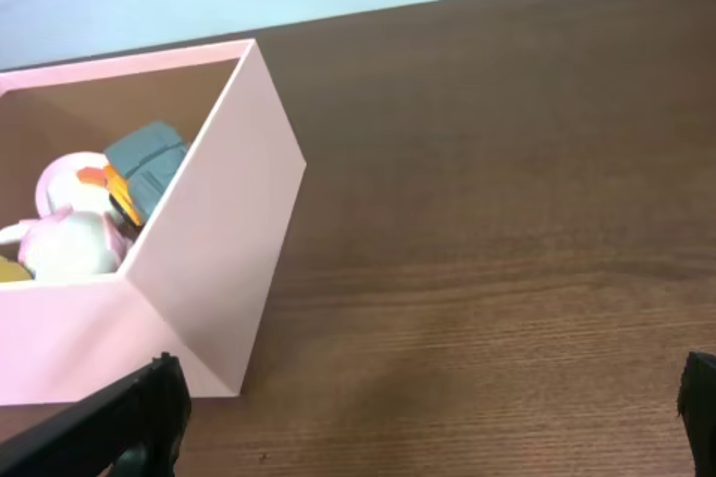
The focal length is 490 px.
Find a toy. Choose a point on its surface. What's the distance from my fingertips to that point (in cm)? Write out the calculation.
Where the fingertips would meet: pixel (420, 384), depth ≈ 9.5 cm
Toy: pixel (145, 156), depth ≈ 27.6 cm
Forward = object depth − fingertip depth = 27.6 − 9.5 = 18.1 cm
Right of the fingertips ≈ -15.8 cm
Down from the fingertips ≈ -6.3 cm
Straight-line distance = √(forward² + right² + down²) = √(18.1² + (-15.8)² + (-6.3)²) = 24.8 cm
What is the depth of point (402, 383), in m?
0.239
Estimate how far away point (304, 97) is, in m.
0.452
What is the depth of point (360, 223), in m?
0.322
